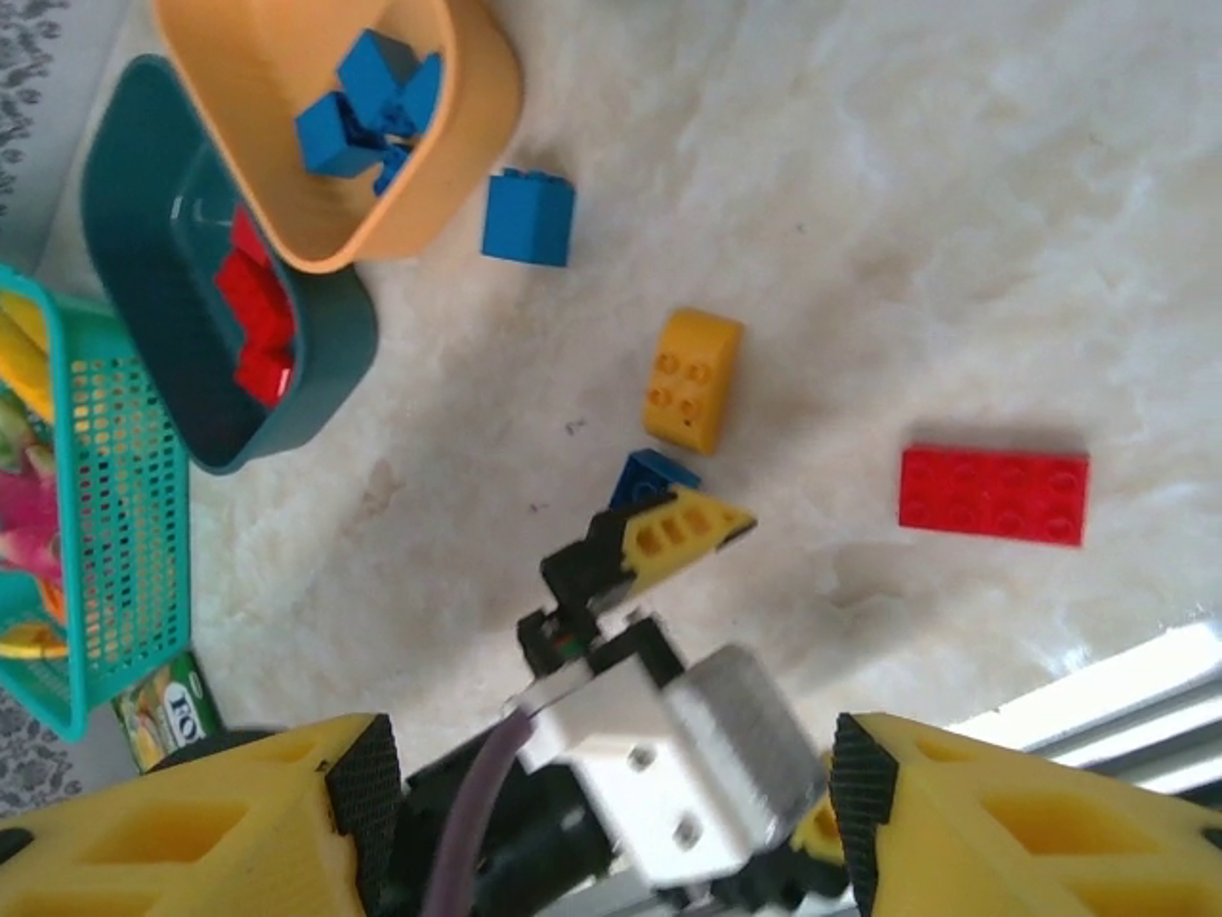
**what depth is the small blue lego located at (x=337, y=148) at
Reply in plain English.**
Looking through the camera, the small blue lego located at (x=337, y=148) is about 16 in away.

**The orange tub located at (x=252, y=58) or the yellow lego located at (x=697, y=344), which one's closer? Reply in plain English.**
Looking at the yellow lego located at (x=697, y=344) and the orange tub located at (x=252, y=58), the camera sits closer to the yellow lego.

